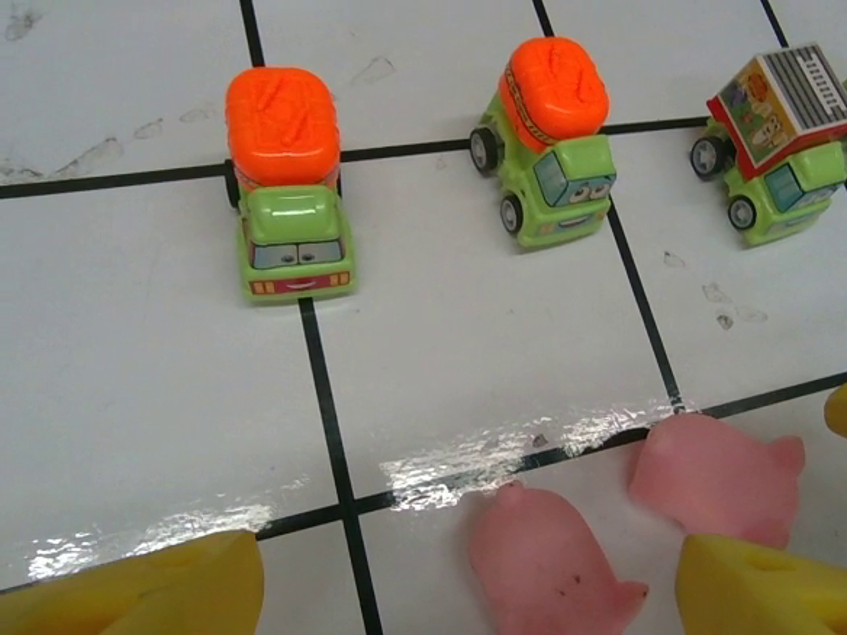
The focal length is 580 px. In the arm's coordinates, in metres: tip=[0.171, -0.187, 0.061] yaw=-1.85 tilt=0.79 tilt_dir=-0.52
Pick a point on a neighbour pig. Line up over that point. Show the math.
Neighbour pig: at (559, 602)
Spot straight below the gripper: (417, 548)
Error right in the picture: about 0.027 m
Error up in the picture: about -0.010 m
Picture right, in the arm's axes = (cos(yaw), sin(yaw)) = (cos(-1.85), sin(-1.85)) = (-0.276, -0.961)
Picture up, in the arm's axes = (-sin(yaw), cos(yaw)) = (0.961, -0.276)
Move = error right * picture right + error up * picture up = 0.027 * (-0.276, -0.961) + (-0.010) * (0.961, -0.276) = (-0.017, -0.023) m
Goal = tip + move = (0.171, -0.187) + (-0.017, -0.023) = (0.154, -0.210) m
Length of the move = sqrt((-0.017)^2 + (-0.023)^2) = 0.029 m
Lined up before moving (within 0.02 m)? 0.029 >= 0.02, so no
